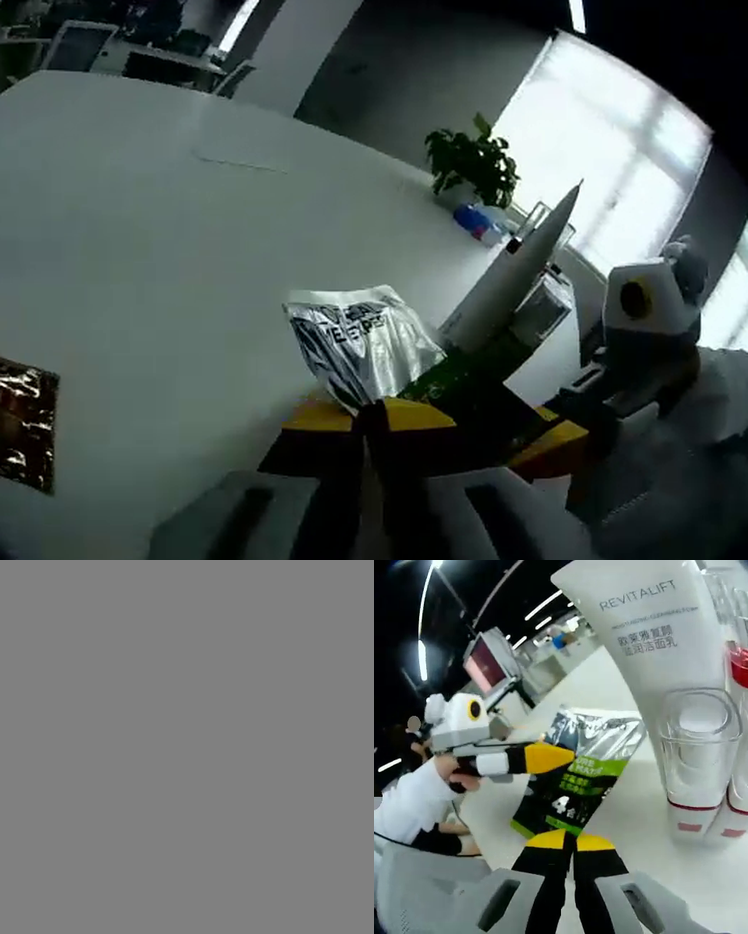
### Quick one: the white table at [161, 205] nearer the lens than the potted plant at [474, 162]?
yes

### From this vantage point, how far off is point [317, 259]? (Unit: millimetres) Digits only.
307

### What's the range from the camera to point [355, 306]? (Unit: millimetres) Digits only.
158

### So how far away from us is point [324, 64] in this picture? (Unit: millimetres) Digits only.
3126

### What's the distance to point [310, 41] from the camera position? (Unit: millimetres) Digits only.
2176

